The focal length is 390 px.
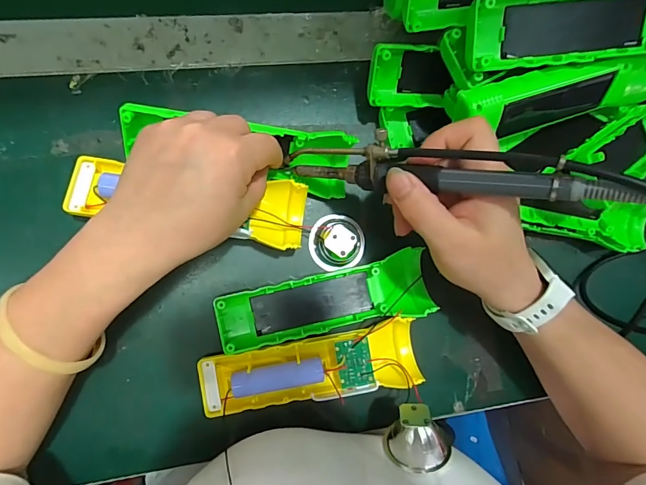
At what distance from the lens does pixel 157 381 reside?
291mm

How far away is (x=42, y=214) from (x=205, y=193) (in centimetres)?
15.6

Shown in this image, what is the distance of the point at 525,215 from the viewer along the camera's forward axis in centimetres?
33.0

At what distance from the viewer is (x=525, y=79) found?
0.258 meters

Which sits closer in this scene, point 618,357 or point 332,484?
point 332,484

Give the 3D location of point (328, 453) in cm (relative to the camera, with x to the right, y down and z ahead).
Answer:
(0.4, 14.3, 26.7)

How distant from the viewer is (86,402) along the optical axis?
28.1 cm

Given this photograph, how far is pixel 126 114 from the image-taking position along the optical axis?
258 mm

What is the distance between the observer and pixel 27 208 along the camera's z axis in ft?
0.908

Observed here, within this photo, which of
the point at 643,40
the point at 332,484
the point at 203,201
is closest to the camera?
the point at 203,201

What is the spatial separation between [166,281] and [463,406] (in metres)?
0.261

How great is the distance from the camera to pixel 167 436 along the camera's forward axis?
0.953 feet

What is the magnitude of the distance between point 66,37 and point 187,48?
8.6cm

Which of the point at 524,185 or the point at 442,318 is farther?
the point at 442,318

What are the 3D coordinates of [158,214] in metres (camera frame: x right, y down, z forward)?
(-0.087, -0.015, 0.204)

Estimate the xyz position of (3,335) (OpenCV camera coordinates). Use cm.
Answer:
(-16.7, 4.9, 20.0)

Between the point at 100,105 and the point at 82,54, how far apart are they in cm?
4.0

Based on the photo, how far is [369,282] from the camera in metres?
0.309

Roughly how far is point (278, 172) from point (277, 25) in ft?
0.385

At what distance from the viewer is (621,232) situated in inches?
13.66

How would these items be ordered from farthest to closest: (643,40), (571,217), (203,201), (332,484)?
(571,217), (643,40), (332,484), (203,201)

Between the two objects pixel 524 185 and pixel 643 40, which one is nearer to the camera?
pixel 524 185

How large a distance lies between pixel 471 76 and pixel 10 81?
0.322 metres
